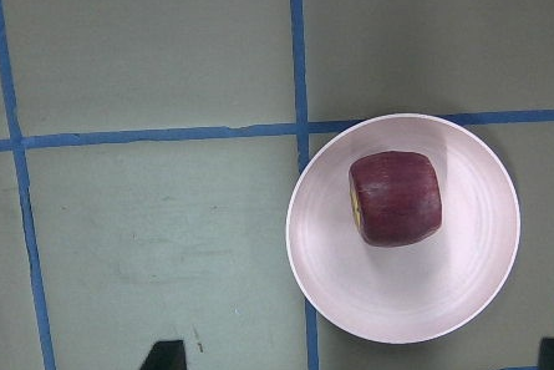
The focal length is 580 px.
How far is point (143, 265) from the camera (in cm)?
51.4
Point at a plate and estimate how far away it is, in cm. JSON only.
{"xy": [410, 294], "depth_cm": 52.4}
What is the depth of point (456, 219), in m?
0.512
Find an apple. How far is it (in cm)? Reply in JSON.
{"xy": [396, 196], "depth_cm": 42.8}
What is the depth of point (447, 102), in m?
0.496
